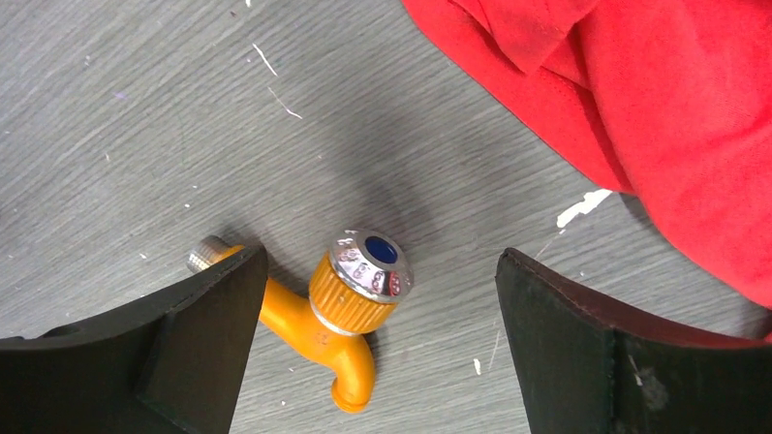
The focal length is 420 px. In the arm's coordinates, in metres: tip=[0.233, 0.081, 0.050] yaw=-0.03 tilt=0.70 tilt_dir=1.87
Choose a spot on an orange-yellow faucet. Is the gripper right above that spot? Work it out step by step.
Orange-yellow faucet: pixel (362, 276)
Going straight down, the gripper lands at: (398, 234)
Gap right in the image ~ -0.008 m
Gap up in the image ~ -0.009 m
Image right, in the arm's axes = (cos(yaw), sin(yaw)) = (cos(-0.03), sin(-0.03)) = (1.000, -0.030)
Image up, in the arm's axes = (-sin(yaw), cos(yaw)) = (0.030, 1.000)
Move = gap right * image right + gap up * image up = -0.008 * (1.000, -0.030) + (-0.009) * (0.030, 1.000) = (-0.008, -0.009) m
Target = tip + move = (0.233, 0.081) + (-0.008, -0.009) = (0.225, 0.072) m
Length of the move = sqrt((-0.008)**2 + (-0.009)**2) = 0.012 m
Lined up (within 0.02 m)? 0.012 < 0.02, so yes
